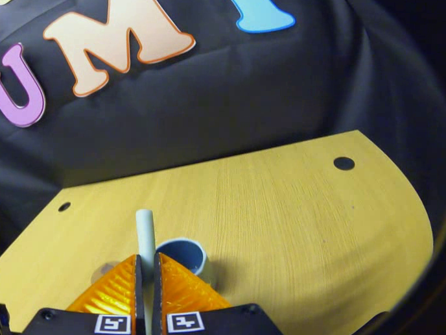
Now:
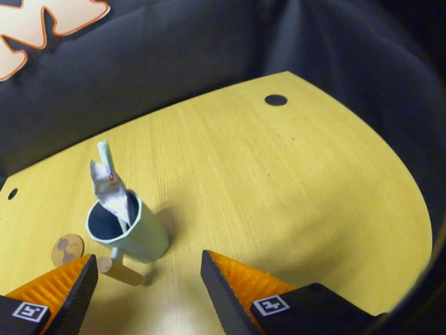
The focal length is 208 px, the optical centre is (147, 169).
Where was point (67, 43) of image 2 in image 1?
[149, 71]
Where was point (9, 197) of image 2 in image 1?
[60, 209]
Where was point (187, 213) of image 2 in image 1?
[240, 266]
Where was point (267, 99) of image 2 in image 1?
[336, 161]
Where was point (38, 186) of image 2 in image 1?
[93, 206]
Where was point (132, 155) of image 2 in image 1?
[196, 199]
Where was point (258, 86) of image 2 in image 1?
[329, 145]
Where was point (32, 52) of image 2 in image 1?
[114, 74]
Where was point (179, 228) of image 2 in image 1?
[229, 279]
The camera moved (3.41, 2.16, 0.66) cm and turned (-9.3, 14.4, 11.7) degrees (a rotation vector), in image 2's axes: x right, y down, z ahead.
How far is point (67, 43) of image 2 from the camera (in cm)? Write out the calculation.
Match in image 1: (149, 71)
Lens distortion: too large to triangulate
Depth ~ 41.1 cm
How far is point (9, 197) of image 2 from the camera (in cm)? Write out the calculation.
Match in image 1: (60, 209)
Lens distortion: too large to triangulate
Depth ~ 60.8 cm
